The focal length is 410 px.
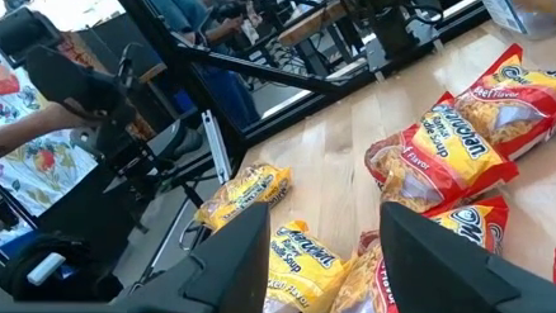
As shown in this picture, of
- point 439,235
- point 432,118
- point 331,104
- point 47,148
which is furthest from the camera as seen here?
point 47,148

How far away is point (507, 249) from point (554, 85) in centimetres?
15.6

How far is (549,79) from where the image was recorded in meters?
0.352

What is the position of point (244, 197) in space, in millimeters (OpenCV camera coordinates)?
(-46, 56, 571)

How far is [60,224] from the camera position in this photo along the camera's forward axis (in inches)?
132.67

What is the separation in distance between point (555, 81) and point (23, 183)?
11.914 feet

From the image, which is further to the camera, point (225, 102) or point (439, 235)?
point (225, 102)

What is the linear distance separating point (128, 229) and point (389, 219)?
3.951 m

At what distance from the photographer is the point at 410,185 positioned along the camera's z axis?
13.75 inches

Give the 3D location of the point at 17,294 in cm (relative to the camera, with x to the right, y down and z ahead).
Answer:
(-80.5, 42.7, 129.1)

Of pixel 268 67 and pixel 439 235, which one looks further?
pixel 268 67

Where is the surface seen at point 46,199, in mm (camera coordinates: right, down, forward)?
(-1851, 344, 3333)

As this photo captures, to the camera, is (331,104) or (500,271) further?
(331,104)

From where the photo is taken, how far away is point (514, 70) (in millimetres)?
405

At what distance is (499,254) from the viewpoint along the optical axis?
0.287 m

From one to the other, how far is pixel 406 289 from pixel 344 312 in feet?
0.652

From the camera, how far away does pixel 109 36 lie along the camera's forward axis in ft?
13.671

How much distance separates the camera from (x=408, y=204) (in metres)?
0.349

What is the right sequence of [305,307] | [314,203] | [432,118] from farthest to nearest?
[314,203], [432,118], [305,307]

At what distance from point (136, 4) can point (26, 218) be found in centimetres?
305.4

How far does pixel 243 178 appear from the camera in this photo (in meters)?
0.620

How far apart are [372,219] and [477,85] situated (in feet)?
0.571

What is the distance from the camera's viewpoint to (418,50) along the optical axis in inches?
27.34
